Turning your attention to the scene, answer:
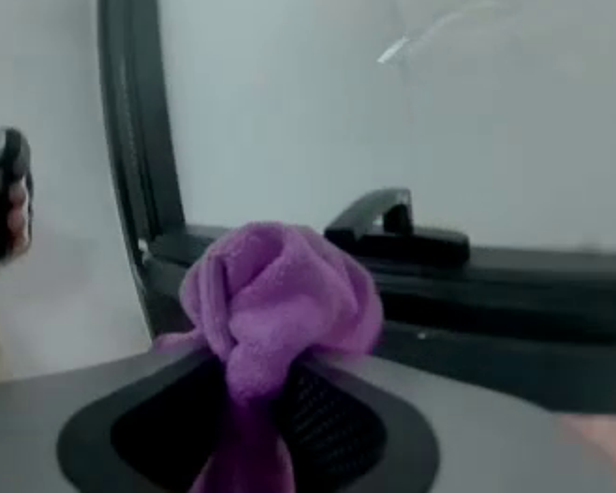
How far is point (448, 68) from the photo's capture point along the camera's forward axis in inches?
8.58

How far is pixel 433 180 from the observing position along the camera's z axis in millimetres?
263

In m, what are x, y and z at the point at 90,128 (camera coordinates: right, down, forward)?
(-0.406, -0.215, 0.403)

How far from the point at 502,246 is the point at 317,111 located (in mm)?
232

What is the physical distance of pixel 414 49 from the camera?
22.5cm

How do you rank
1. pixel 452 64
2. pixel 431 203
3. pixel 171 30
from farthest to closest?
1. pixel 171 30
2. pixel 431 203
3. pixel 452 64

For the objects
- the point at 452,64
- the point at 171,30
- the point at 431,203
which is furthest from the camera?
the point at 171,30

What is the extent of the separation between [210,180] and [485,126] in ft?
1.24

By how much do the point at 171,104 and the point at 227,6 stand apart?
20.1 centimetres

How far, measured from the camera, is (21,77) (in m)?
0.28

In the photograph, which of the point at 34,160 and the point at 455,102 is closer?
the point at 455,102

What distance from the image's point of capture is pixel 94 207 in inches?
17.17

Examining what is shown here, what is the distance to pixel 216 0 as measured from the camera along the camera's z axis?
0.991 feet

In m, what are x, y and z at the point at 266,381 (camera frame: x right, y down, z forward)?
(-0.012, 0.044, 0.088)

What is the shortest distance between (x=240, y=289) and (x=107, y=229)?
51.9 centimetres

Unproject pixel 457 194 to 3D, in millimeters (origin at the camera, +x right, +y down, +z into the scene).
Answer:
(142, -45, 256)

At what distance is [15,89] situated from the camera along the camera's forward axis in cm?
27.9

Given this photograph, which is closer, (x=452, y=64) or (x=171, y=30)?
(x=452, y=64)

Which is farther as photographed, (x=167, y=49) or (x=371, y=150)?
(x=167, y=49)

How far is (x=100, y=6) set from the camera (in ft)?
1.07

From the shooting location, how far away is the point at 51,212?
376mm

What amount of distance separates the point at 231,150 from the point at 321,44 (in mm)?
195

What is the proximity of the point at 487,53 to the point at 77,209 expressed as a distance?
0.63 metres
